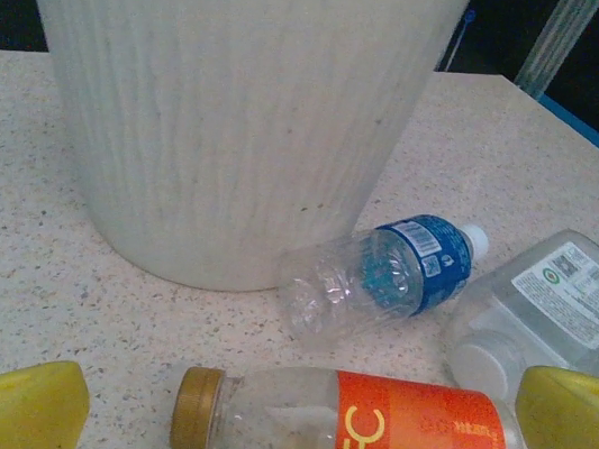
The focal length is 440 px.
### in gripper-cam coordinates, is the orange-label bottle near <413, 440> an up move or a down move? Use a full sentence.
Aiming the end effector at the orange-label bottle near <413, 440> requires, in the camera image, a move down.

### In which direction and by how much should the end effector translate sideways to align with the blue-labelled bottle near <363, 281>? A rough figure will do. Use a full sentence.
Relative to the jaws, the side-to-side position of the blue-labelled bottle near <363, 281> is 36 millimeters right.

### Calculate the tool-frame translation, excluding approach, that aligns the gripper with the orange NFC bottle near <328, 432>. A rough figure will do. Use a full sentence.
For the TCP to aim directly at the orange NFC bottle near <328, 432>, the required in-plane correction is 13 millimeters right and 95 millimeters down.

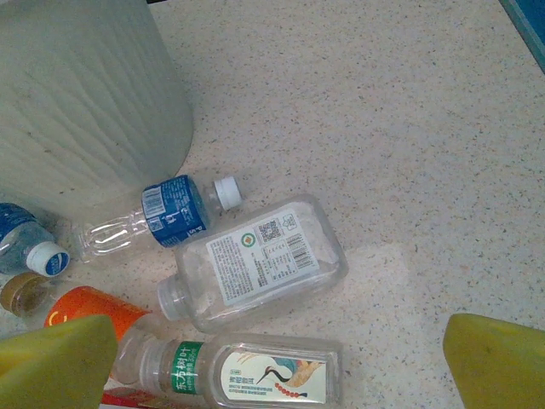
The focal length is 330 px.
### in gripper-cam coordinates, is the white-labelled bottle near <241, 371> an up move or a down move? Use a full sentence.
Aiming the end effector at the white-labelled bottle near <241, 371> requires, in the camera image, a move down.

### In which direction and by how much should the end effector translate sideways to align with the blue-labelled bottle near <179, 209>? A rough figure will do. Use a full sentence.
Relative to the jaws, the side-to-side position of the blue-labelled bottle near <179, 209> is 88 millimeters left.

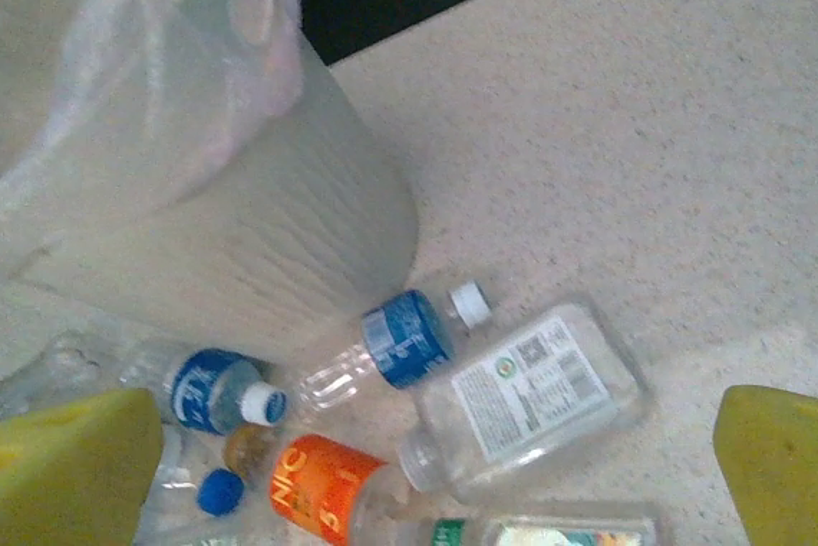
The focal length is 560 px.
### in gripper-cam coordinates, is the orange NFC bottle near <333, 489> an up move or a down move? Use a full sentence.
Aiming the end effector at the orange NFC bottle near <333, 489> requires, in the camera image, a move down.

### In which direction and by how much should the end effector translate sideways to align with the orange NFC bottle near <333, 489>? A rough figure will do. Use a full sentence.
Relative to the jaws, the side-to-side position of the orange NFC bottle near <333, 489> is 61 millimeters left.

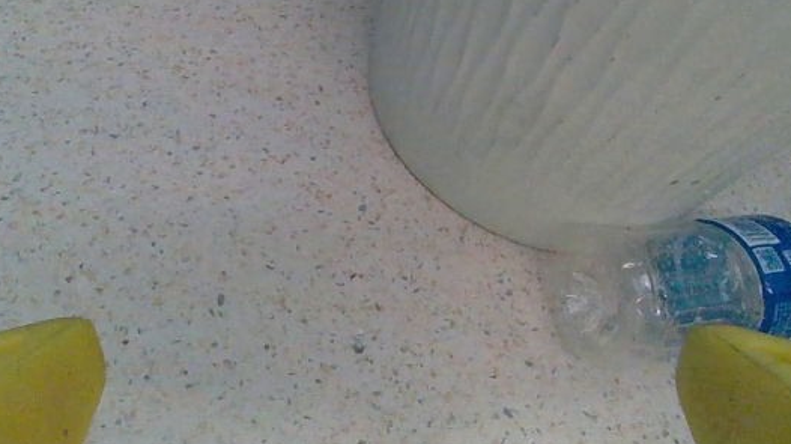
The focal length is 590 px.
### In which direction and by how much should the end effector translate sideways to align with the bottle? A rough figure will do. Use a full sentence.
Relative to the jaws, the side-to-side position of the bottle is 116 millimeters right.

